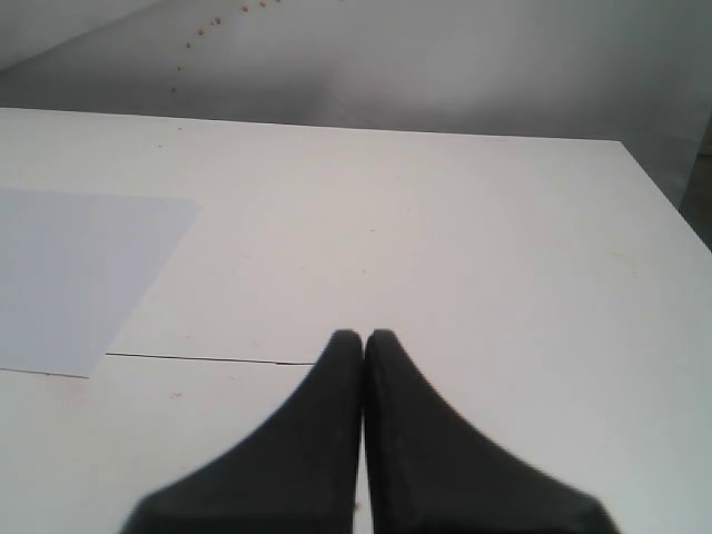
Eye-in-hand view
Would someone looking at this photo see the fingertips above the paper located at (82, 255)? no
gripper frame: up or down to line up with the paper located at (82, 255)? down
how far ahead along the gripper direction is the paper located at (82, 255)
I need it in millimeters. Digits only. 308
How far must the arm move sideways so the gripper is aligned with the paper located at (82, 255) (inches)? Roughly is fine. 8 left
